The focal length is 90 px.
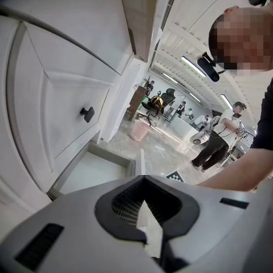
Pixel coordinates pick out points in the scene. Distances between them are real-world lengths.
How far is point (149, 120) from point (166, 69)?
4618 mm

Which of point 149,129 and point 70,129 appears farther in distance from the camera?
point 149,129

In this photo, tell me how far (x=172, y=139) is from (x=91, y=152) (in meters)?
2.382

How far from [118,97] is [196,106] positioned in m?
6.450

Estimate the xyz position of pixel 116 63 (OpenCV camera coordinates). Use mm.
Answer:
(-55, -188, 179)

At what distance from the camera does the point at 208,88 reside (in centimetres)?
343.4

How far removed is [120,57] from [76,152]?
0.905ft

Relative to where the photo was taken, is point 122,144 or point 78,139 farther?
point 122,144

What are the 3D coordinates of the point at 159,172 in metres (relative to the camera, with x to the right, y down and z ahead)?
(0.277, 0.444, 0.974)

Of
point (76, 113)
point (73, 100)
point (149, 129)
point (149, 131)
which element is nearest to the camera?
point (73, 100)

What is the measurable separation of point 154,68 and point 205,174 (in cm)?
627.9

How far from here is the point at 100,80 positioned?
159 mm

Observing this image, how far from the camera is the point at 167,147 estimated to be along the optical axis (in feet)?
5.740

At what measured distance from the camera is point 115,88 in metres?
0.287

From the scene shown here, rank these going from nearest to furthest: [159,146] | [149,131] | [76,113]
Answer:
[76,113] < [159,146] < [149,131]

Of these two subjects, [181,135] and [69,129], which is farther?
[181,135]

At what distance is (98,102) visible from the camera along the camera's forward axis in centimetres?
22.8

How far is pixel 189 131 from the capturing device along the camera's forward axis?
3.165m

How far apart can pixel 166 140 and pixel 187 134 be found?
5.665ft

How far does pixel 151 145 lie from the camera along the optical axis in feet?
4.781

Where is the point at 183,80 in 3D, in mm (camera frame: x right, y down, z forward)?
(3064, -3703, 4563)

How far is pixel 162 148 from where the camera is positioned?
1604mm

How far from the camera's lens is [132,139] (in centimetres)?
132.4
